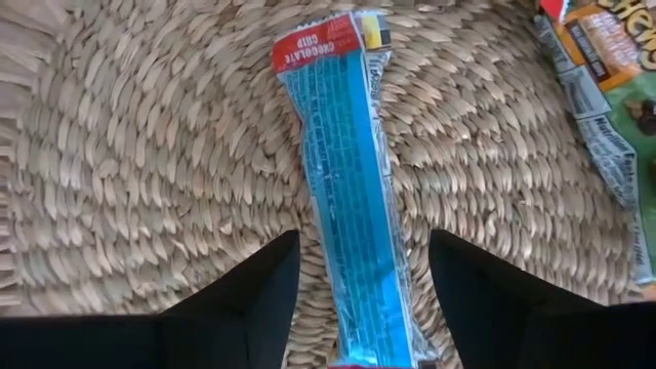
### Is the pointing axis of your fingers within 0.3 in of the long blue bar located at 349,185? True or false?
False.

